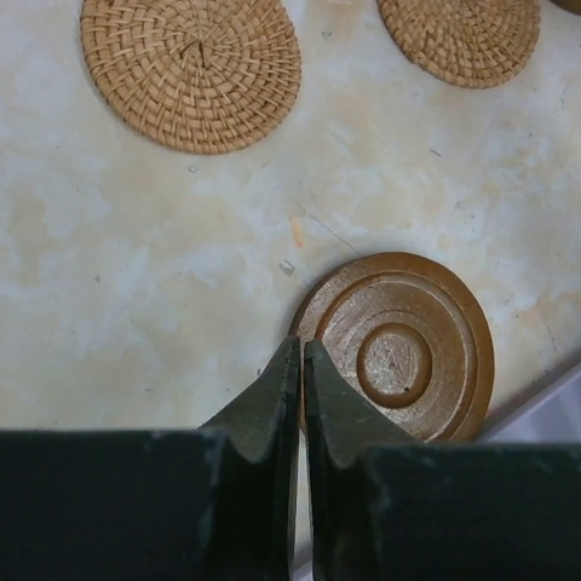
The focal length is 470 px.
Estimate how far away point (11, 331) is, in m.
0.185
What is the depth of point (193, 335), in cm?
20.7
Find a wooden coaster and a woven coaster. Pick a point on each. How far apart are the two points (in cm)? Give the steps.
Wooden coaster: at (400, 326), depth ≈ 23.1 cm
Woven coaster: at (201, 73), depth ≈ 21.1 cm
Difference across the image ≈ 14.8 cm
Depth difference = 23.1 - 21.1 = 2.0 cm
Distance = sqrt(difference across the image^2 + depth difference^2) = sqrt(14.8^2 + 2.0^2) = 14.9 cm
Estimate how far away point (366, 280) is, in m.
0.225
